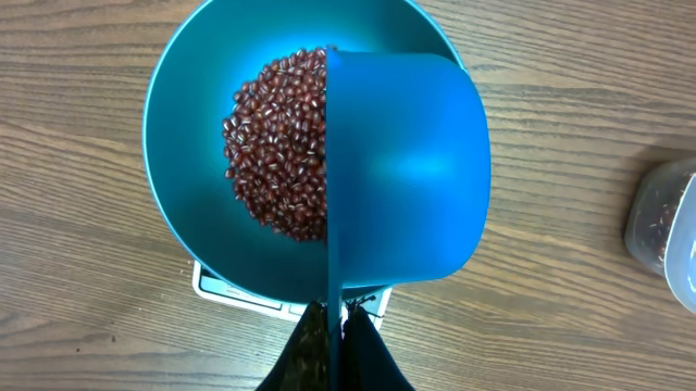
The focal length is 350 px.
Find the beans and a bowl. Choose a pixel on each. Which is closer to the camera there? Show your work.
Beans: at (276, 152), depth ~ 21.9 cm
Bowl: at (186, 206), depth ~ 19.3 cm
Depths: 19.3 < 21.9
Answer: bowl
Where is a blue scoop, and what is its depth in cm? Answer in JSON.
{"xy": [408, 173], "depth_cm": 9.2}
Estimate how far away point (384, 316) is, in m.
0.29
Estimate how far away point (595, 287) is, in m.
0.28
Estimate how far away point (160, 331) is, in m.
0.30
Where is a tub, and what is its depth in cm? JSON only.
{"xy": [663, 227], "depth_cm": 23.2}
